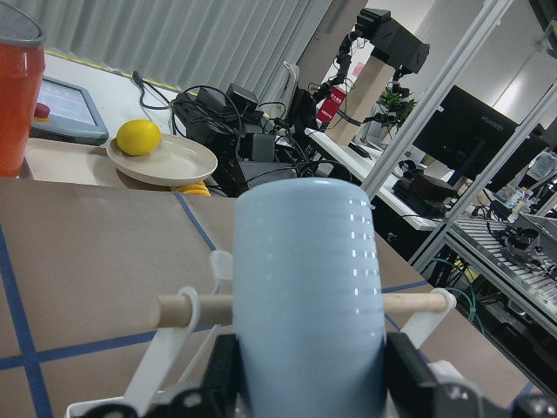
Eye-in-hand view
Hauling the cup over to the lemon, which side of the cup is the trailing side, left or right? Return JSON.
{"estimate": "right"}
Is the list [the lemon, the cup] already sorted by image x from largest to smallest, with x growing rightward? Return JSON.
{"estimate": "no"}
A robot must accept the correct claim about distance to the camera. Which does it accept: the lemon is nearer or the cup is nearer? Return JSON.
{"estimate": "the cup is nearer"}
